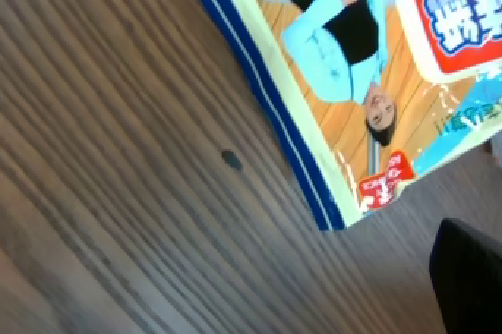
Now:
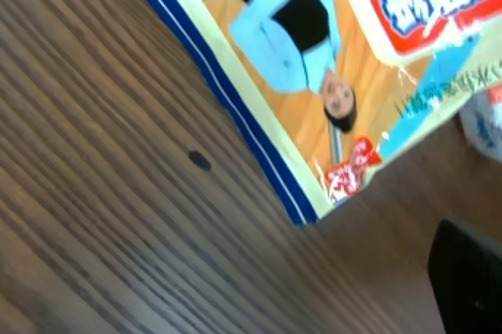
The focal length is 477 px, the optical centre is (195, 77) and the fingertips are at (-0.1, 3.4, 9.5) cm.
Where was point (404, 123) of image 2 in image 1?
[441, 141]
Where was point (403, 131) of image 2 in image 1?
[439, 148]
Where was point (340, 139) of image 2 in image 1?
[378, 152]
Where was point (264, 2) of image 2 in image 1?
[318, 11]
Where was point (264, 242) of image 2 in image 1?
[285, 245]
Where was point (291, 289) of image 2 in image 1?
[306, 292]
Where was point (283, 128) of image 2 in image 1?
[323, 136]
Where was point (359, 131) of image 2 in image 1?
[395, 145]
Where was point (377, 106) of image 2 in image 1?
[416, 122]
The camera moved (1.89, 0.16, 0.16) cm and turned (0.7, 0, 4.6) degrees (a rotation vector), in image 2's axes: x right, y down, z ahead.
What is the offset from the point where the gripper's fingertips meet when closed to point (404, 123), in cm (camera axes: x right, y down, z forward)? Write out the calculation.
Same point in image 1: (441, 141)
Lens distortion: small
With the camera's turn undone = (441, 141) rotated by (-0.7, 0, -4.6) degrees = (446, 127)
Disparity in x = 446 - 404 = 42 px
Pixels from centre = 446 - 195 = 251 px
Depth = (focal length * move right - pixels from centre * move ahead) / disparity = (477 * 1.89 - 251 * 0.16) / 42 = (901.53 - 40.16) / 42 = 861.37 / 42 = 20.5 cm
Right of the camera = (x - centre x) * depth / focal length = (404 - 195) * 20.5 / 477 = 9.0 cm
Down from the camera = (y - centre y) * depth / focal length = (123 - 77) * 20.5 / 477 = 2.0 cm
Offset = (right, down, depth) - fingertips = (9.0, 2.0, 20.5) - (-0.1, 3.4, 9.5) = (9.1, -1.4, 11.0) cm
Between the fingers? no
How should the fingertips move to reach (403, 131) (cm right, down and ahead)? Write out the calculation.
Same point in image 1: (439, 148)
Lens distortion: small
With the camera's turn undone = (439, 148) rotated by (-0.7, 0, -4.6) degrees = (445, 134)
Disparity in x = 445 - 403 = 42 px
Pixels from centre = 445 - 195 = 250 px
Depth = (focal length * move right - pixels from centre * move ahead) / disparity = (477 * 1.89 - 250 * 0.16) / 42 = (901.53 - 40) / 42 = 861.53 / 42 = 20.5 cm
Right of the camera = (x - centre x) * depth / focal length = (403 - 195) * 20.5 / 477 = 8.9 cm
Down from the camera = (y - centre y) * depth / focal length = (131 - 77) * 20.5 / 477 = 2.3 cm
Offset = (right, down, depth) - fingertips = (8.9, 2.3, 20.5) - (-0.1, 3.4, 9.5) = (9.0, -1.1, 11.0) cm
Between the fingers? no
